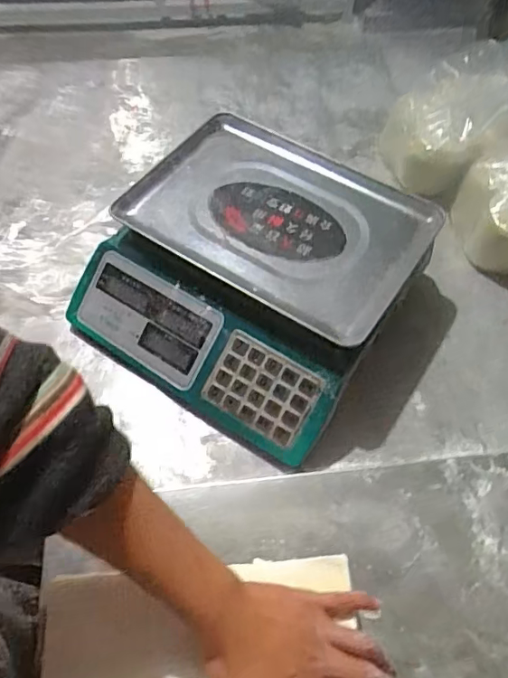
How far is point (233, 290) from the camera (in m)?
0.576
